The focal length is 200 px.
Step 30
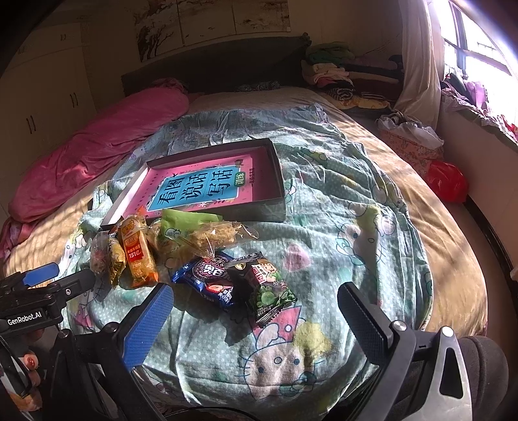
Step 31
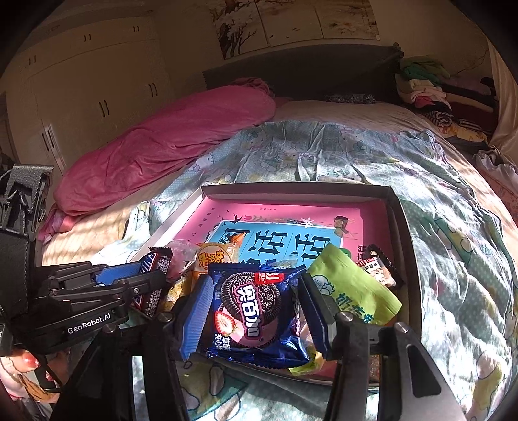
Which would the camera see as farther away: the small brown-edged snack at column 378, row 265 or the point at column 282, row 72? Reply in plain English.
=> Looks like the point at column 282, row 72.
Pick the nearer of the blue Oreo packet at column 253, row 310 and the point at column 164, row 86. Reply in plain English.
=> The blue Oreo packet at column 253, row 310 sits closer.
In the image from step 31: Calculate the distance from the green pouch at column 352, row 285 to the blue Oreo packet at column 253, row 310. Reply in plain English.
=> roughly 71 mm
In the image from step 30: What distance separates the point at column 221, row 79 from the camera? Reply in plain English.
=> 1645 mm or so.
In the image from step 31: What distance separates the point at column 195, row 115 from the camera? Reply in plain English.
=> It's 672 mm away.
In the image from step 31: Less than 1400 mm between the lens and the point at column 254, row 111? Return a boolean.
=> true
